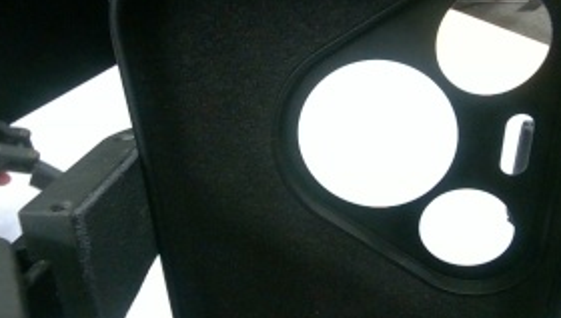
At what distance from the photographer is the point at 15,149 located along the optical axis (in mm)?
335

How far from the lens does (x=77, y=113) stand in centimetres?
51.3

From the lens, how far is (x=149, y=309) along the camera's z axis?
0.330 metres

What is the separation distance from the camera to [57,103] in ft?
1.756

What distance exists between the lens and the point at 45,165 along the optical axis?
344mm

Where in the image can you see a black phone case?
(365, 177)

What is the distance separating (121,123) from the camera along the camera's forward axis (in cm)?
48.0

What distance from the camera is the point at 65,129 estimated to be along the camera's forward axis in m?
0.497

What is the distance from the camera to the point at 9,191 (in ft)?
1.479
